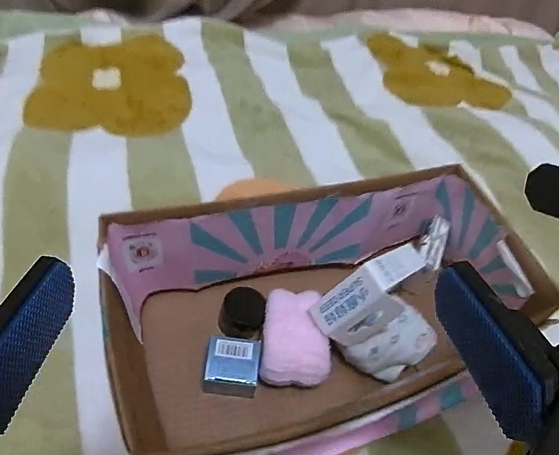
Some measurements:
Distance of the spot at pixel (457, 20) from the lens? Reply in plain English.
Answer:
In camera coordinates, the spot at pixel (457, 20) has a depth of 87.5 cm.
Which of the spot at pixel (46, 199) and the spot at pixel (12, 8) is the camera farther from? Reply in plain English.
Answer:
Between the spot at pixel (46, 199) and the spot at pixel (12, 8), the one lying at greater depth is the spot at pixel (12, 8).
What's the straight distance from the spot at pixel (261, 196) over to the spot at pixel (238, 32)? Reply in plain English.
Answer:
The Euclidean distance from the spot at pixel (261, 196) to the spot at pixel (238, 32) measures 50.4 cm.
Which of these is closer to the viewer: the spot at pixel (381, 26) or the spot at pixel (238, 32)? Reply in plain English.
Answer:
Of the spot at pixel (381, 26) and the spot at pixel (238, 32), the lower depth value goes to the spot at pixel (238, 32).
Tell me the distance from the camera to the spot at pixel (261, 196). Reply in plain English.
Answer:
The camera sees the spot at pixel (261, 196) at a depth of 32.1 cm.
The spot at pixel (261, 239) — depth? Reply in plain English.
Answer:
The range from the camera to the spot at pixel (261, 239) is 35.1 cm.
